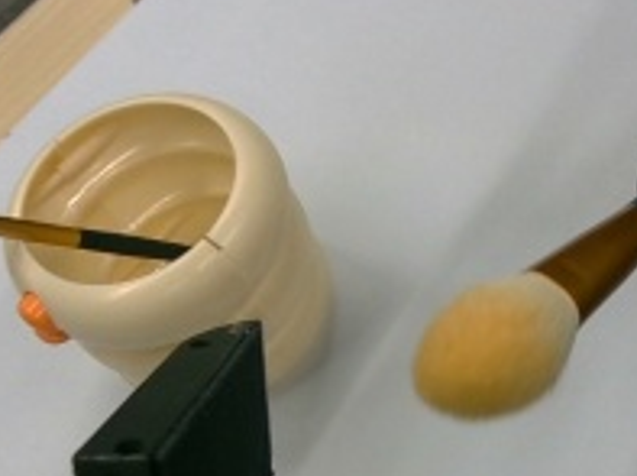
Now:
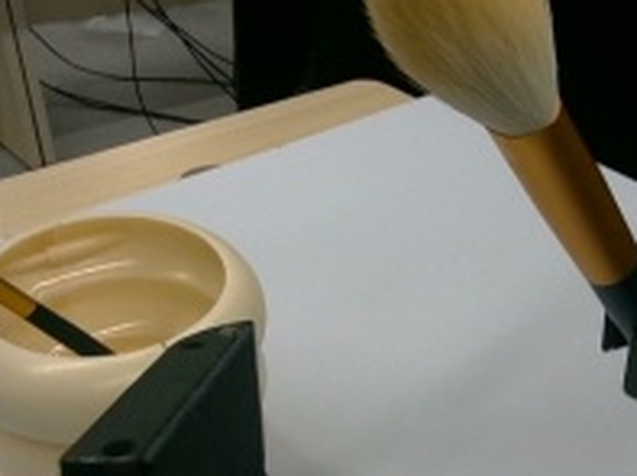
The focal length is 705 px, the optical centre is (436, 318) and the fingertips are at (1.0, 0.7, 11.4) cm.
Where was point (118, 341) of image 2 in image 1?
[161, 218]
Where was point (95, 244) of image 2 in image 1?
[96, 144]
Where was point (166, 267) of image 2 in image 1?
[171, 140]
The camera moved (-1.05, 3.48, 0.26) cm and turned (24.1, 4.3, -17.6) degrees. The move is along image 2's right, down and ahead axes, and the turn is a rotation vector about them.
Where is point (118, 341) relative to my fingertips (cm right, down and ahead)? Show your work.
Same point in image 1: (161, 218)
Lens distortion: small
Corrected for the turn = (161, 218) rotated by (-24.1, -4.3, 17.6) degrees = (96, 425)
Parallax in y = 425 − 341 = 84 px
Pixels from centre = 425 − 318 = 107 px
Depth = (focal length × move down − pixels from centre × move ahead) ÷ parallax = (705 × 3.48 − 107 × 0.26) ÷ 84 = (2453.4 − 27.82) ÷ 84 = 2425.58 ÷ 84 = 28.9 cm
Right of the camera = (x − centre x) × depth ÷ focal length = (118 − 436) × 28.9 ÷ 705 = -13.0 cm
Down from the camera = (y − centre y) × depth ÷ focal length = (341 − 318) × 28.9 ÷ 705 = 0.9 cm
Offset = (right, down, depth) − fingertips = (-13.0, 0.9, 28.9) − (1.0, 0.7, 11.4) = (-14.0, 0.2, 17.5) cm
Would the fingertips close on that exact spot? no
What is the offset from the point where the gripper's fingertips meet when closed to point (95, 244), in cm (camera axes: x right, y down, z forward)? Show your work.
Same point in image 1: (96, 144)
Lens distortion: small
Corrected for the turn = (96, 144) rotated by (-24.1, -4.3, 17.6) degrees = (69, 337)
Parallax in y = 337 − 244 = 93 px
Pixels from centre = 337 − 318 = 19 px
Depth = (focal length × move down − pixels from centre × move ahead) ÷ parallax = (705 × 3.48 − 19 × 0.26) ÷ 93 = (2453.4 − 4.94) ÷ 93 = 2448.46 ÷ 93 = 26.3 cm
Right of the camera = (x − centre x) × depth ÷ focal length = (95 − 436) × 26.3 ÷ 705 = -12.7 cm
Down from the camera = (y − centre y) × depth ÷ focal length = (244 − 318) × 26.3 ÷ 705 = -2.8 cm
Offset = (right, down, depth) − fingertips = (-12.7, -2.8, 26.3) − (1.0, 0.7, 11.4) = (-13.7, -3.5, 14.9) cm
Would the fingertips close on that exact spot? no
